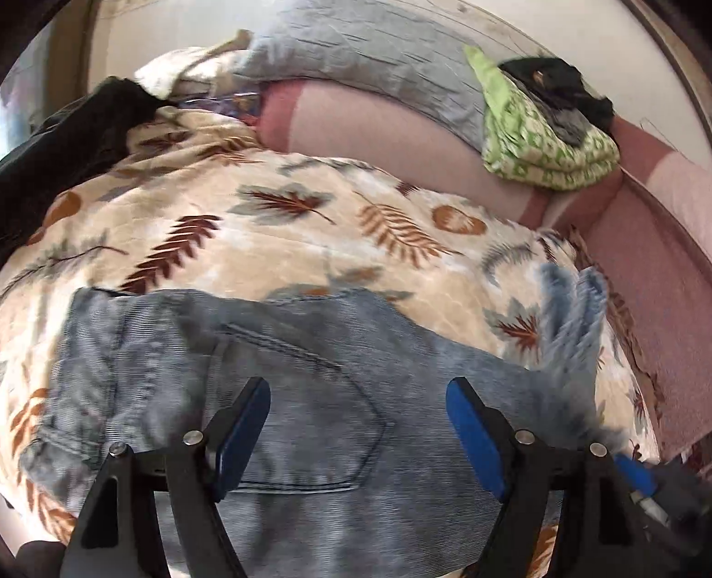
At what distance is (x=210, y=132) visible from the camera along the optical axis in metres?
0.467

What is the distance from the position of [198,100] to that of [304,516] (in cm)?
76.5

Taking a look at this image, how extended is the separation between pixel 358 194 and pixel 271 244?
20.3cm

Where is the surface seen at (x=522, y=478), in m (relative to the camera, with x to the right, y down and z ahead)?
(0.043, 0.048, 0.051)

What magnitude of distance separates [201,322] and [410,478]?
185mm

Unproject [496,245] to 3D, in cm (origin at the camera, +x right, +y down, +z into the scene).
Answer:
(27.0, -8.7, 49.0)

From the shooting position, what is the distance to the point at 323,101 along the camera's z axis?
1.702 feet

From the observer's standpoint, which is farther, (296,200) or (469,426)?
(296,200)

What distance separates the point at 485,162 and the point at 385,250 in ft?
1.338

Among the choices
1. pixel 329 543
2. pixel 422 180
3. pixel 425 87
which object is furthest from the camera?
pixel 422 180

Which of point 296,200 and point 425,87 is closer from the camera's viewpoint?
point 296,200

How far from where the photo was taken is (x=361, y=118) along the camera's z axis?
539 mm

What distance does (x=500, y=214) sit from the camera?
25.94 inches

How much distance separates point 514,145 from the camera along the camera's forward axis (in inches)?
18.59

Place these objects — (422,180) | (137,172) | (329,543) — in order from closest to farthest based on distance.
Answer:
(329,543)
(137,172)
(422,180)

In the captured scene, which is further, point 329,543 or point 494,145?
point 494,145

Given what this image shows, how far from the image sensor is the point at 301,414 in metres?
0.168

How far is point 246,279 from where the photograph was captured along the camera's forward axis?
0.268 meters

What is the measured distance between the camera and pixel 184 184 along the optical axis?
13.69 inches

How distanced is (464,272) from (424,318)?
0.298ft

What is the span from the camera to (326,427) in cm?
17.3

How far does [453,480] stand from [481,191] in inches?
25.31

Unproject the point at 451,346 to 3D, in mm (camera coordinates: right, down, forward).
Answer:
(93, 56, 260)
